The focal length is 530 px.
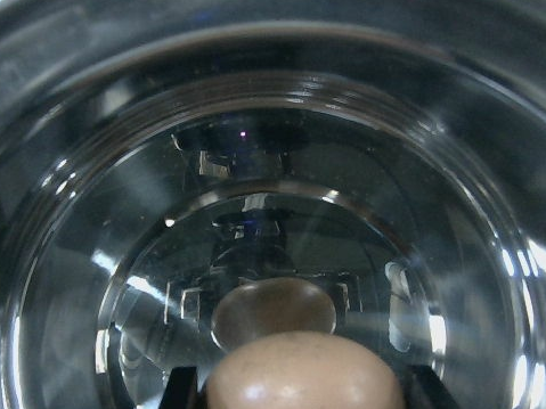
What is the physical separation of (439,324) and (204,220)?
0.097 meters

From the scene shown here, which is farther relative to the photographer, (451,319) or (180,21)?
(451,319)

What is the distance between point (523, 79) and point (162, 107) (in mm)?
99

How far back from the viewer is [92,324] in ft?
0.629

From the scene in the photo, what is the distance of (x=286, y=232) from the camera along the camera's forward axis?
198mm

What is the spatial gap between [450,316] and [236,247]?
8.4cm

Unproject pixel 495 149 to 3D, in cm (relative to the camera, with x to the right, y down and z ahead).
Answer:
(6.7, -1.7, 16.2)

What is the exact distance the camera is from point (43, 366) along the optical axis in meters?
0.186

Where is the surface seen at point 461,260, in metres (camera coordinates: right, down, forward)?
(0.069, 0.021, 0.197)

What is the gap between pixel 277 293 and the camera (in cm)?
19.1

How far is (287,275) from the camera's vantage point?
0.196 meters

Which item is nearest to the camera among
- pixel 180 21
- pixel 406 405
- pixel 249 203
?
pixel 180 21

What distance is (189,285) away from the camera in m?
0.195

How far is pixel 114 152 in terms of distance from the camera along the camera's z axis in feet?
0.555

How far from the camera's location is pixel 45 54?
0.386ft

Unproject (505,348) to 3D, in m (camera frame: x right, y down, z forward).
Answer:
(0.084, 0.052, 0.192)

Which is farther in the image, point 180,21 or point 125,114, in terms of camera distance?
point 125,114

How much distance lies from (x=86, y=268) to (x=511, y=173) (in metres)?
0.146

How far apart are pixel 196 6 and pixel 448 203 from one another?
116mm

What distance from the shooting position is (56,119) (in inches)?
5.48

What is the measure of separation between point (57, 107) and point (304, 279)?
106 mm

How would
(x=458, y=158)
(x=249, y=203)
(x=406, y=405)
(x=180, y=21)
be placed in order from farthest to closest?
(x=249, y=203) → (x=458, y=158) → (x=406, y=405) → (x=180, y=21)

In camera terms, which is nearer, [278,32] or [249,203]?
[278,32]
